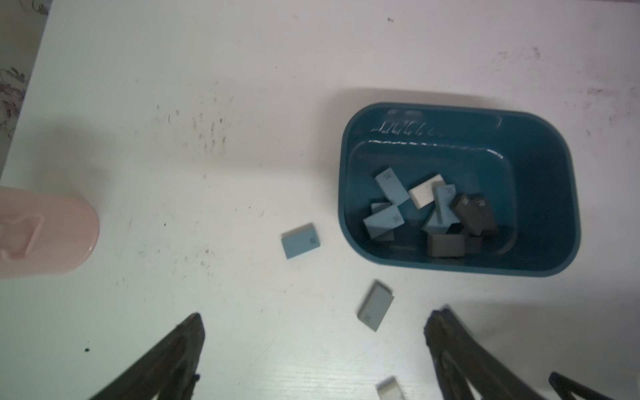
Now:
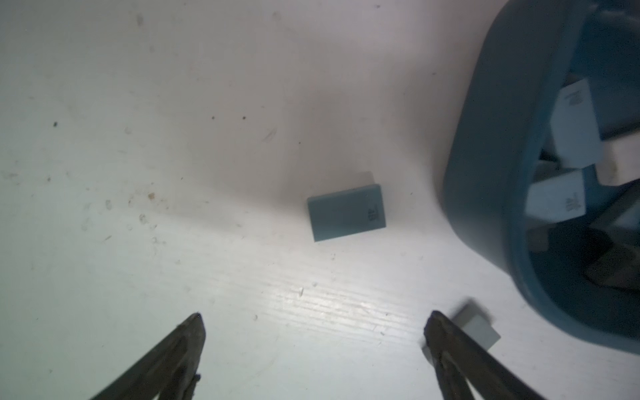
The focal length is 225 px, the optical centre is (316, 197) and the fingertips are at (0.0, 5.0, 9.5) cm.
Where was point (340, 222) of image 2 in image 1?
[298, 247]
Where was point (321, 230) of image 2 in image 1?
[289, 253]
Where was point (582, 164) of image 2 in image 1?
[401, 201]
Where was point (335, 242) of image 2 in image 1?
[297, 258]
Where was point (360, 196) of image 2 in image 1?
[304, 232]
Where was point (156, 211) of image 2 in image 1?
[209, 258]
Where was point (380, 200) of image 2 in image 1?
[315, 233]
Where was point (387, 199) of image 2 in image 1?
[319, 232]
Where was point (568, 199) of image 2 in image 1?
[394, 217]
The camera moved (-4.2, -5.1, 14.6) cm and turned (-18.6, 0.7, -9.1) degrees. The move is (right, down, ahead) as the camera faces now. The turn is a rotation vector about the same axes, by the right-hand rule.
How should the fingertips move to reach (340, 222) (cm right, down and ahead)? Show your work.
In image 1: (298, 247)
Lens distortion: small, but non-square pixels can throw off triangulation
Estimated depth ≈ 13.2 cm
Right of the camera = (x - centre x) · depth / focal length = (340 - 316) · 13.2 / 225 = 1.4 cm
Down from the camera = (y - centre y) · depth / focal length = (222 - 197) · 13.2 / 225 = 1.5 cm
From the fingertips = (right, down, depth) - fingertips = (1.4, 1.5, 13.2) - (0.0, 5.0, 9.5) = (1.4, -3.5, 3.7) cm
Would closing now pinch that exact spot? no
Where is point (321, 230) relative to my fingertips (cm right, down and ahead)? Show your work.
In image 1: (289, 253)
Lens distortion: small, but non-square pixels can throw off triangulation
Estimated depth ≈ 13.3 cm
Right of the camera = (x - centre x) · depth / focal length = (321 - 316) · 13.3 / 225 = 0.3 cm
Down from the camera = (y - centre y) · depth / focal length = (230 - 197) · 13.3 / 225 = 2.0 cm
From the fingertips = (right, down, depth) - fingertips = (0.3, 2.0, 13.3) - (0.0, 5.0, 9.5) = (0.3, -3.0, 3.8) cm
Would closing now pinch that exact spot? no
